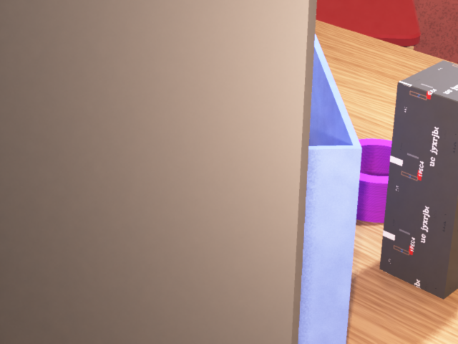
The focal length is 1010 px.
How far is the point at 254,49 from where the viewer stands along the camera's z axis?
0.448 m

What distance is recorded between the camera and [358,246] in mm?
1047

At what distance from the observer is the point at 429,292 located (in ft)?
3.191

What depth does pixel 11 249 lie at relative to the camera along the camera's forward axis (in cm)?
58.8

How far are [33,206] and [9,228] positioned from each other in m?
0.029

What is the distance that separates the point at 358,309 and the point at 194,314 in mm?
440

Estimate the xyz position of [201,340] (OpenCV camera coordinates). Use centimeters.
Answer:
(-1.5, 8.9, 53.9)

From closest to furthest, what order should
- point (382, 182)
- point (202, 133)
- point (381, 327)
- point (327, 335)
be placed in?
point (202, 133) < point (327, 335) < point (381, 327) < point (382, 182)

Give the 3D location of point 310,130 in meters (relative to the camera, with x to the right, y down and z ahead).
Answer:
(0.079, -0.039, 0.972)

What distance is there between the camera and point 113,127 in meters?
0.509

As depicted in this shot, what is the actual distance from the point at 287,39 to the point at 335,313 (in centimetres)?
42.5

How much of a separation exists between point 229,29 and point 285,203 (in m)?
0.085

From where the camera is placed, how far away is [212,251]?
509mm

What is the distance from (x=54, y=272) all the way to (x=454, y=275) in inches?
19.60

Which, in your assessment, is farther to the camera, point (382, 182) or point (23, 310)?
point (382, 182)

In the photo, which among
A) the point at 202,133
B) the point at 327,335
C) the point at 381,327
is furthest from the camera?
the point at 381,327

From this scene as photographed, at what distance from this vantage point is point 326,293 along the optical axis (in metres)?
0.812

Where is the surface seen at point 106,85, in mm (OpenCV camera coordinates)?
(-60, -43, 500)

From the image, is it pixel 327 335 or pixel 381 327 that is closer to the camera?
pixel 327 335

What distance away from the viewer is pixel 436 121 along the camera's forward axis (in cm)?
89.9

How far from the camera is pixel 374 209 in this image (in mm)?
1082

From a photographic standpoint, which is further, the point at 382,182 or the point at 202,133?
the point at 382,182

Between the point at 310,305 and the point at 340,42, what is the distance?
0.823 m
